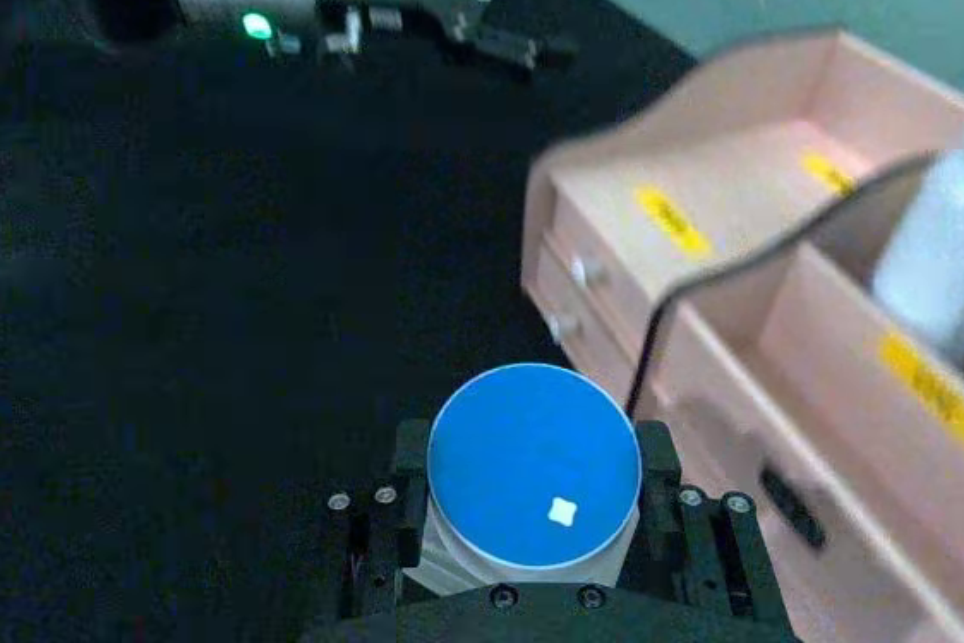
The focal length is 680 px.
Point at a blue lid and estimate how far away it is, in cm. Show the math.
Location: (534, 470)
Edge pixels: (429, 465), (640, 465)
Size in the image = 640 - 429 = 211 px
Actual size: about 4.7 cm
Distance from the camera = focal length * actual size / size in the image = 680 * 4.7 / 211 = 15.1 cm
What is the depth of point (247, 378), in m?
0.34
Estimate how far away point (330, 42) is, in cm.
38.4
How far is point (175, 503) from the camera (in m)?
0.29
